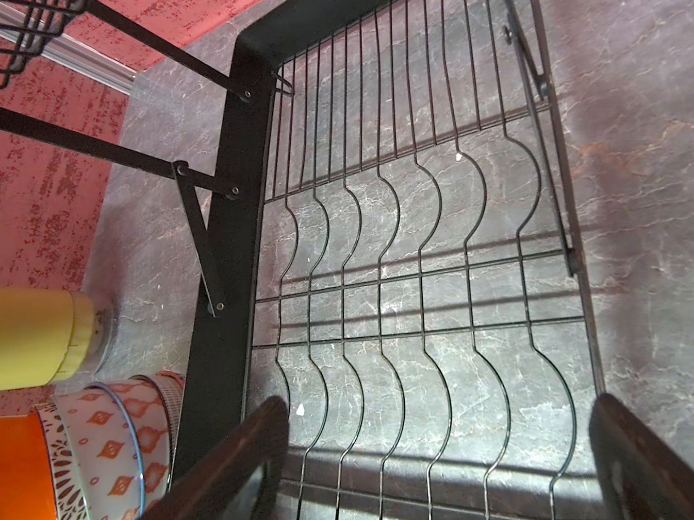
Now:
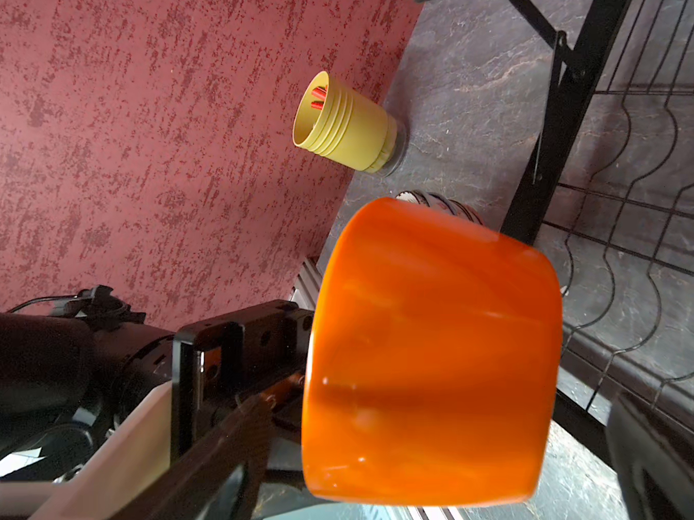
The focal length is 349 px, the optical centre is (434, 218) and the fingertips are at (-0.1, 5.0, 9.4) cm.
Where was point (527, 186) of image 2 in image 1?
[211, 322]
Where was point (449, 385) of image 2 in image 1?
out of view
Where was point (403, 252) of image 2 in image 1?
out of view
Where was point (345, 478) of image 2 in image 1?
out of view
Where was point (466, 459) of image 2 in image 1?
out of view
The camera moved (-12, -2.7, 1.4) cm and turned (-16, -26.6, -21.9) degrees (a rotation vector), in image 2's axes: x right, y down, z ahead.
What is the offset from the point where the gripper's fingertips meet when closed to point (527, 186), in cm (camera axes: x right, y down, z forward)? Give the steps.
Match in image 1: (211, 322)
Lens distortion: small
With the camera's turn undone = (211, 322) rotated by (16, 26.6, 21.9) degrees = (396, 167)
Disparity in x = 396 - 527 = -131 px
Pixels from centre = 396 - 434 = -38 px
Depth = (focal length × move right - pixels from centre × move ahead) / disparity = (349 × (-12) - (-38) × 1.4) / (-131) = (-4188 - (-53.2)) / (-131) = -4134.8 / (-131) = 31.6 cm
Right of the camera ≈ 8.4 cm
Down from the camera ≈ -2.7 cm
Offset = (right, down, depth) - fingertips = (8.4, -2.7, 31.6) - (-0.1, 5.0, 9.4) = (8.5, -7.7, 22.2) cm
Between the fingers? no
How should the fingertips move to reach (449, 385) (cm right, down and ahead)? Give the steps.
Match in image 1: out of view, so can't triangulate
Depth by eye ≈ 10.5 cm
Right of the camera ≈ 0.5 cm
Down from the camera ≈ 4.7 cm
Offset = (right, down, depth) - fingertips = (0.5, 4.7, 10.5) - (-0.1, 5.0, 9.4) = (0.6, -0.3, 1.1) cm
Between the fingers? maybe
